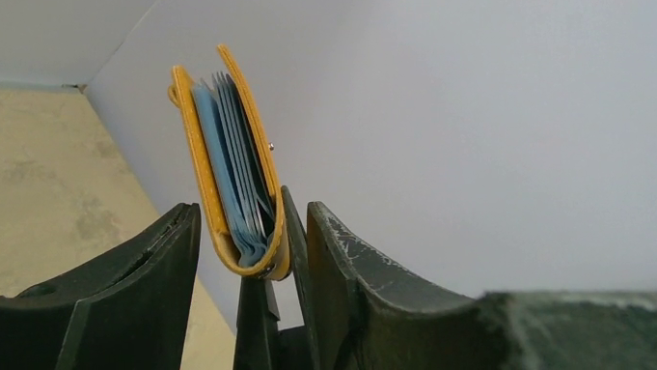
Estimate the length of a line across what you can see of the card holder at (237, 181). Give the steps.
Actual span: about 2.2 cm
Opposite edges: (197, 178), (271, 156)
Span in the image = sqrt((271 - 197)^2 + (178 - 156)^2) = 77 px
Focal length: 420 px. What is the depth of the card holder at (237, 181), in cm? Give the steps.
Distance from the camera = focal length * actual span / span in the image = 420 * 2.2 / 77 = 12.0 cm
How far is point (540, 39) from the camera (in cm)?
57.2
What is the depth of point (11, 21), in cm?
66.7
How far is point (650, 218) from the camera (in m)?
0.529
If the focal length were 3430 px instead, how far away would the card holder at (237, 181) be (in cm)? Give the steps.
Distance from the camera = focal length * actual span / span in the image = 3430 * 2.2 / 77 = 98.0 cm
